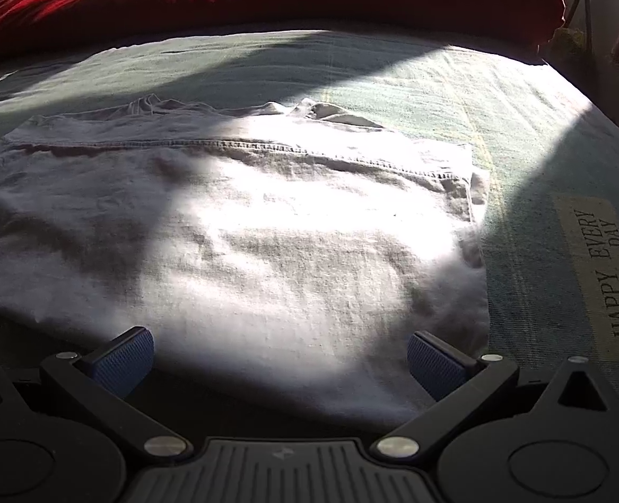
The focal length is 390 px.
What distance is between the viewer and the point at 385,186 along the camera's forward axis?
0.269 meters

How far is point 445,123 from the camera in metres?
0.369

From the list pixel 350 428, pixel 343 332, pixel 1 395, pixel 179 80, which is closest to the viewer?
pixel 1 395

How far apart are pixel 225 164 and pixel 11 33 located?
94.2 cm

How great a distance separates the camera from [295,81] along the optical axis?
0.431 metres

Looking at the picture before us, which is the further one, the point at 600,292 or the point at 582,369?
the point at 600,292

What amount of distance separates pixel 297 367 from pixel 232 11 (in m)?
0.739

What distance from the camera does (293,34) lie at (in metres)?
0.604

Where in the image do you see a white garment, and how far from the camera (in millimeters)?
(211, 248), 224 millimeters

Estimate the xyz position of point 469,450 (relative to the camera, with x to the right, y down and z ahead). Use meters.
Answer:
(0.026, 0.032, 0.054)

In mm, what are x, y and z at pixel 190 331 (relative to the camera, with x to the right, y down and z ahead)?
(-58, 39, 185)

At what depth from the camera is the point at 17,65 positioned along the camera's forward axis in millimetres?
665

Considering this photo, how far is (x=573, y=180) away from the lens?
0.310 metres

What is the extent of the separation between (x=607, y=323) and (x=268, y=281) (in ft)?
0.714

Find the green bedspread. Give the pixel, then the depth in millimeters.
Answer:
(402, 88), 441 millimeters

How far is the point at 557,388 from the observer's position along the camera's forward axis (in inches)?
2.67

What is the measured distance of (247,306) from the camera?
202 mm

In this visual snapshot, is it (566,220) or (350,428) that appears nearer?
(350,428)

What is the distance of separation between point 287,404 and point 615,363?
0.198m
